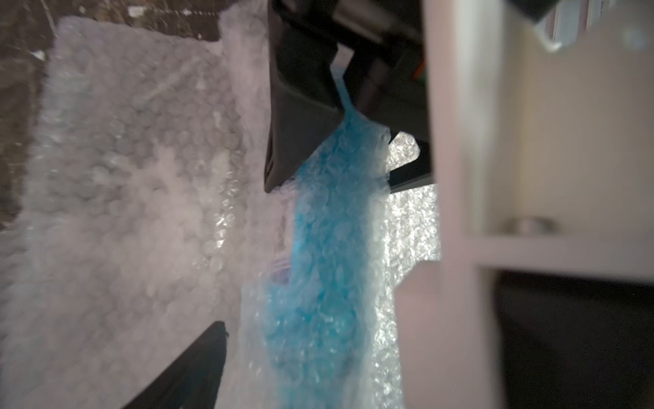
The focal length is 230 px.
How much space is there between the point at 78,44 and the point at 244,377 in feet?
0.78

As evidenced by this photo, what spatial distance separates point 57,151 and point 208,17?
13.1cm

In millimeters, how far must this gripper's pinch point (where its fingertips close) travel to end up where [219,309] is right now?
97

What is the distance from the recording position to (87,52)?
152mm

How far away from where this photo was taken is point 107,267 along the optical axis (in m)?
0.15

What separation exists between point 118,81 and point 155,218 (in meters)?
0.09

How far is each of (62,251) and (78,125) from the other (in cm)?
7.8

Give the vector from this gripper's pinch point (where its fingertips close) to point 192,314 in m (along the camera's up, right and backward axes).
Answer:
(-0.021, -0.087, -0.063)

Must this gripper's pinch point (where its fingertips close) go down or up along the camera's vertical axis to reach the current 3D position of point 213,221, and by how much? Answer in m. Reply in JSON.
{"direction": "up", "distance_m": 0.039}

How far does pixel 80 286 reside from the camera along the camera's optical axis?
151 mm

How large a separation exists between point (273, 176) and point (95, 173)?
0.14 m

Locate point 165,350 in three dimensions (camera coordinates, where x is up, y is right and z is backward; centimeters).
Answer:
(-9.3, -10.6, -15.6)

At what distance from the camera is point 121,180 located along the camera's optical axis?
0.15 meters

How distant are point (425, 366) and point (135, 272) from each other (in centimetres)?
18.4

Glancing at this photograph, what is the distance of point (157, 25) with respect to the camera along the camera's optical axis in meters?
0.16

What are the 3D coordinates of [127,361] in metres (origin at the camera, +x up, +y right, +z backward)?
(-0.099, -0.129, -0.154)

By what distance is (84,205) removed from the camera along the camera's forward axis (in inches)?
5.95

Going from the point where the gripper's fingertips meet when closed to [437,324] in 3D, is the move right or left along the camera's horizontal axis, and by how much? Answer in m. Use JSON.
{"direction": "right", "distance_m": 0.019}

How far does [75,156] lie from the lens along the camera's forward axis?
151mm

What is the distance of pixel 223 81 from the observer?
16.1cm

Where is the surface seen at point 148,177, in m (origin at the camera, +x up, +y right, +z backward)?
(0.017, -0.116, -0.155)

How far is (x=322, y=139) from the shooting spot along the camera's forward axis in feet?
0.24
